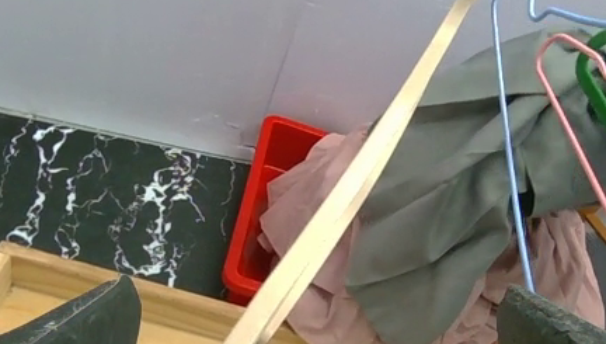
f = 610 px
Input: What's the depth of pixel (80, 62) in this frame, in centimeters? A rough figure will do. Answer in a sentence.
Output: The distance between the lens and pixel (80, 62) is 78 cm.
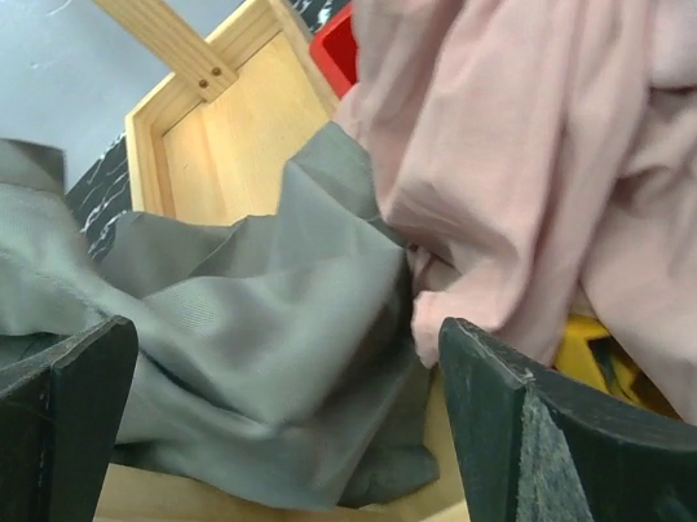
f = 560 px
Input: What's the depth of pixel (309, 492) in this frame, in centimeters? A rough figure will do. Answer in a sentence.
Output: The distance between the lens and pixel (309, 492) is 21 cm.
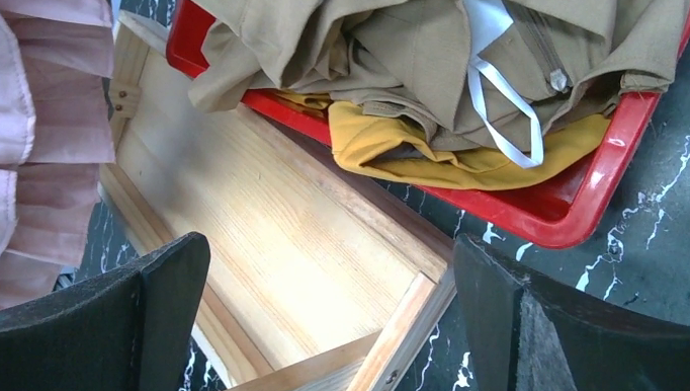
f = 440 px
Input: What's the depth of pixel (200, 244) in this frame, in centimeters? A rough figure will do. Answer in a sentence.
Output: The distance between the lens and pixel (200, 244) is 14 cm.
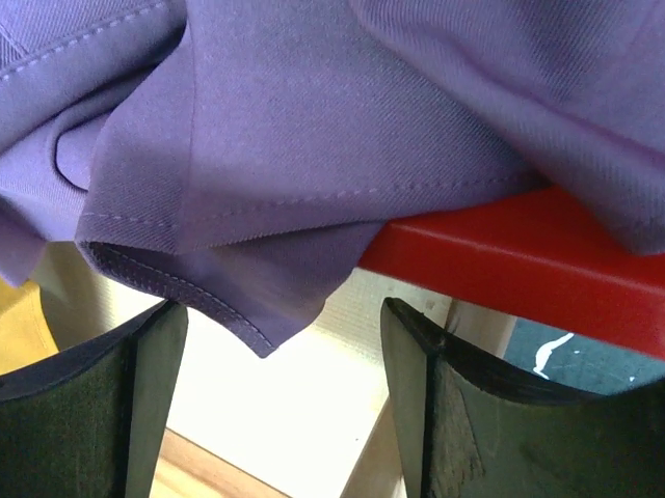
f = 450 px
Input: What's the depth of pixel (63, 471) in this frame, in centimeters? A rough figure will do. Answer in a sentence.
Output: The distance between the lens and pixel (63, 471) is 7 cm.
